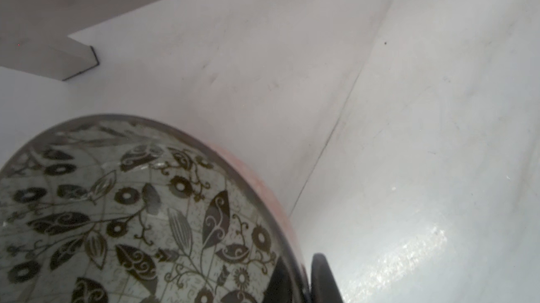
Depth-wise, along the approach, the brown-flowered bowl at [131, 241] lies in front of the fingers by 24 mm.
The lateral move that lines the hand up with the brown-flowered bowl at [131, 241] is 73 mm to the left.
